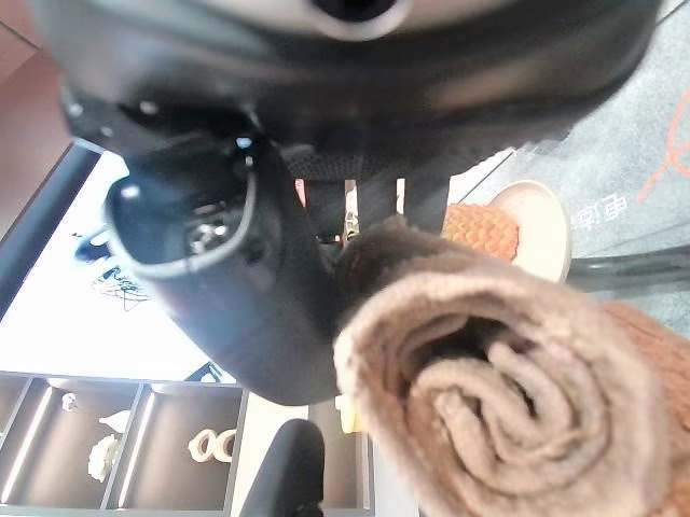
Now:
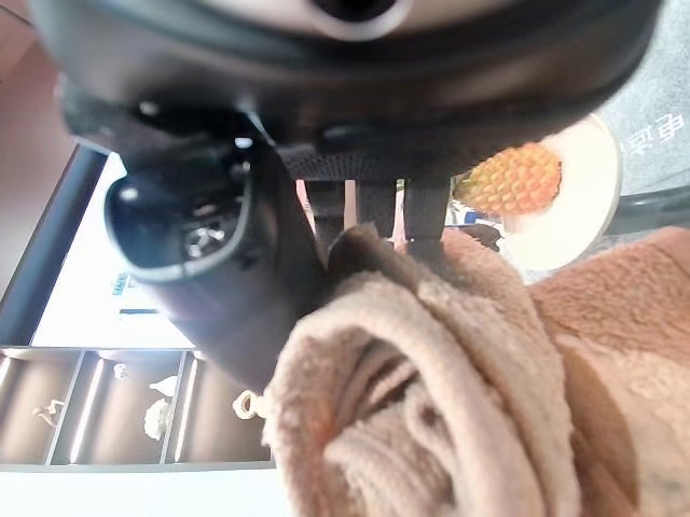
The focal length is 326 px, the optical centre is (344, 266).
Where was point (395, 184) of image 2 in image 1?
on the gripper
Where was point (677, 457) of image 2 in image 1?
out of view
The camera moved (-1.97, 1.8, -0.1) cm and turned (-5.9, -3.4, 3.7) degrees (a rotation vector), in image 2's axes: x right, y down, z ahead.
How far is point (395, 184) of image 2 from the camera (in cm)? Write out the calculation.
Same point in image 1: it moves with the camera, so can't triangulate
Depth by eye ≈ 9.8 cm
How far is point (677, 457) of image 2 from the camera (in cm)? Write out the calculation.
Same point in image 1: out of view, so can't triangulate
Depth by eye ≈ 7.2 cm
